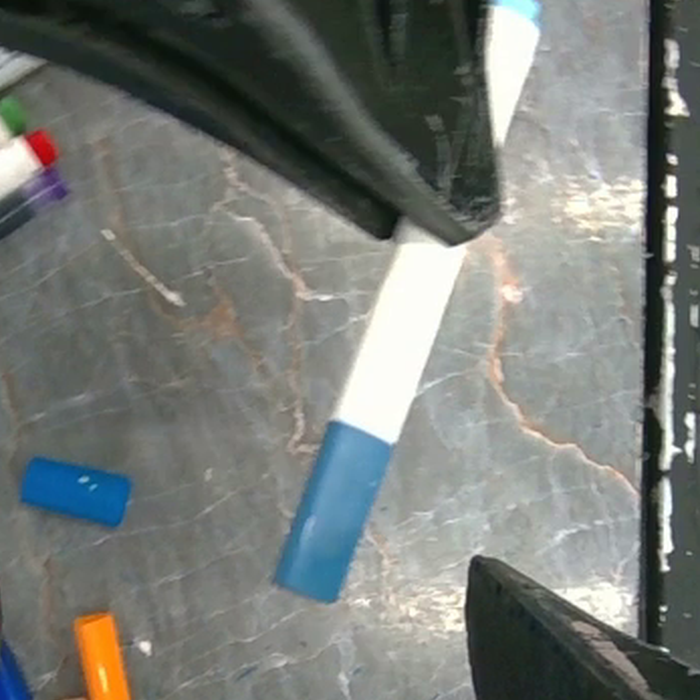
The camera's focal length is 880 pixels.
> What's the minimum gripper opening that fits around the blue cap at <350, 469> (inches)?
0.4 inches
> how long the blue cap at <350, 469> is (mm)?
30 millimetres
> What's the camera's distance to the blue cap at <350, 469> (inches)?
5.9 inches
